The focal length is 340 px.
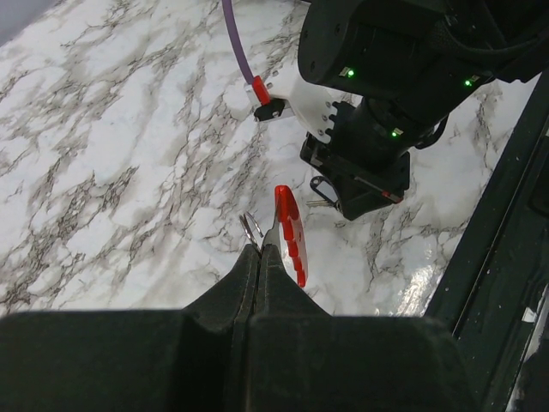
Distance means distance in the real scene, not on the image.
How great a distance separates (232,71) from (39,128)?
276 millimetres

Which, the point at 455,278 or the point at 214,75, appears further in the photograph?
the point at 214,75

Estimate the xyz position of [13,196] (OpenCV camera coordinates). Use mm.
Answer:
(-331, -18, 417)

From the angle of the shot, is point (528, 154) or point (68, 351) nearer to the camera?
point (68, 351)

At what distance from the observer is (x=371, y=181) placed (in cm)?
28.7

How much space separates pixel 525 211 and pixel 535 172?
5.8cm

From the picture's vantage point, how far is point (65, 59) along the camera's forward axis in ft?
1.641

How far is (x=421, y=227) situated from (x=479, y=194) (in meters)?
0.086

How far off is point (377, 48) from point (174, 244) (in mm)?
295

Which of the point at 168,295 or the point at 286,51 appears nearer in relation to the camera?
the point at 168,295

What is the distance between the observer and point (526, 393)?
0.319 metres

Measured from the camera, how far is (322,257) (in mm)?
376

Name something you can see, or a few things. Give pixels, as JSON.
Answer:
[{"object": "red tag", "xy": [290, 231]}, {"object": "keys", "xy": [251, 230]}]

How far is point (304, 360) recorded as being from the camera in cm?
3.1

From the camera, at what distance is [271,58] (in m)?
0.487

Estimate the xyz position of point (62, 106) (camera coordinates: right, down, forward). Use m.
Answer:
(-0.302, -0.146, 0.467)

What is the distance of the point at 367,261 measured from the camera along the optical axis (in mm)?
373

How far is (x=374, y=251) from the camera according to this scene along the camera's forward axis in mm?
376
